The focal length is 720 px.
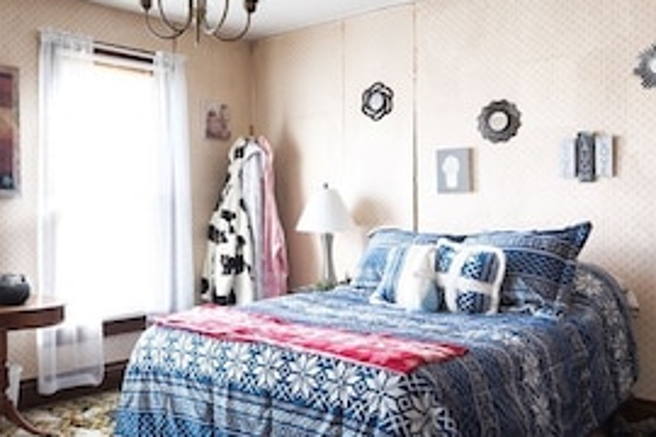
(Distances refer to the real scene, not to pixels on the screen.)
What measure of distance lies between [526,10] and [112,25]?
8.48ft

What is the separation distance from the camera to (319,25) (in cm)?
533

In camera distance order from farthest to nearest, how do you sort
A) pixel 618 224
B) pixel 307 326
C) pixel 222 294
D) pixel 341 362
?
1. pixel 222 294
2. pixel 618 224
3. pixel 307 326
4. pixel 341 362

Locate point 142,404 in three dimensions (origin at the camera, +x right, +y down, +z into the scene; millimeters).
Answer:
(-860, 850, 3207)

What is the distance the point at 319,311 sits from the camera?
3621mm

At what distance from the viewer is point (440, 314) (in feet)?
11.8

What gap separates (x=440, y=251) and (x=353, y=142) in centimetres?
154

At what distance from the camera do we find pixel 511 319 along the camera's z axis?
3.43 metres

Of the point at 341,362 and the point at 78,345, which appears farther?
the point at 78,345

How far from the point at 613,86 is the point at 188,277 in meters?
2.88

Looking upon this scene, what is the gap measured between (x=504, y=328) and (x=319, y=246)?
7.45 feet

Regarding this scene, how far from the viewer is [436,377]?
2535 millimetres

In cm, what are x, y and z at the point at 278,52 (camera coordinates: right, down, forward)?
(-41, -129, 556)

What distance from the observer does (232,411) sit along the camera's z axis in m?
2.86

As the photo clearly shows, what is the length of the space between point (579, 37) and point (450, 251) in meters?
1.44

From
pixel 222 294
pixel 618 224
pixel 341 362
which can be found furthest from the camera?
pixel 222 294

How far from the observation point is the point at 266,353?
2824mm

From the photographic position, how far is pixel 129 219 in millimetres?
4657

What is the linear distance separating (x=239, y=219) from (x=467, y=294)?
205cm

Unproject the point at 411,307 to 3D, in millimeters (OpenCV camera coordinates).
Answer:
(399, 445, 3709)

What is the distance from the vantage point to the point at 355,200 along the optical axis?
5.17 m

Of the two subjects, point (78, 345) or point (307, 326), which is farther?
point (78, 345)

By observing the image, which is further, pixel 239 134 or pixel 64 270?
pixel 239 134
